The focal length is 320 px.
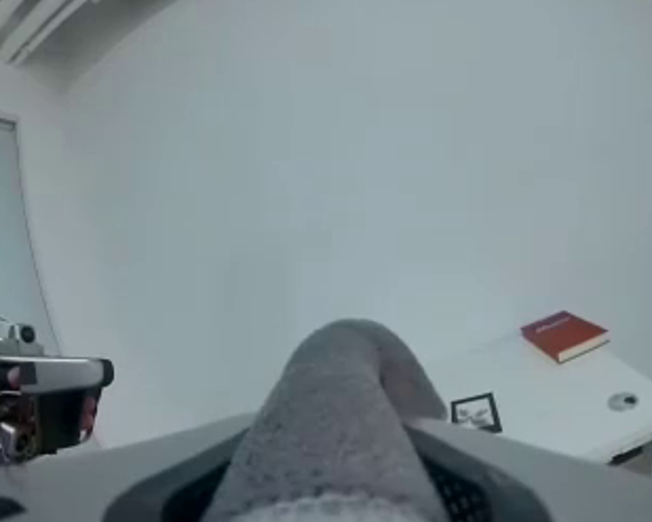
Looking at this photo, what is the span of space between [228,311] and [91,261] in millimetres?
847

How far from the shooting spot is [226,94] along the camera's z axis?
1165 millimetres

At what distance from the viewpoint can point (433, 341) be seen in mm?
1063

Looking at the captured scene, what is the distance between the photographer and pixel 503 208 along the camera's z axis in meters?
0.968

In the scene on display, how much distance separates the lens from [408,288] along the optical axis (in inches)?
42.08

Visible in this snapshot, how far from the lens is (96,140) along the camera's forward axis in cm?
136.1

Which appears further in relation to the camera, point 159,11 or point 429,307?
point 159,11

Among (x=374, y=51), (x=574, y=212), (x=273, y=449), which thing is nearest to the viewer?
(x=273, y=449)

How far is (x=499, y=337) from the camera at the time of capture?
1006 millimetres

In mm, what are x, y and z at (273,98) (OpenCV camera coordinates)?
(-202, -615, 1121)

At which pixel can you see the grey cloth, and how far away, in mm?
[328, 449], 57 mm

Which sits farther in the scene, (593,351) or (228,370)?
(228,370)

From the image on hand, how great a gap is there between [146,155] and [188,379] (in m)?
1.019

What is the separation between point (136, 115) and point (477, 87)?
56.96 inches

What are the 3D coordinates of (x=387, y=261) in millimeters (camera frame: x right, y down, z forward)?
(210, 0, 1078)

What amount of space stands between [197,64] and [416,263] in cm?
121.7

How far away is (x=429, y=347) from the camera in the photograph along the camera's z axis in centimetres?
106.8

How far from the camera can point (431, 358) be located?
3.509 ft
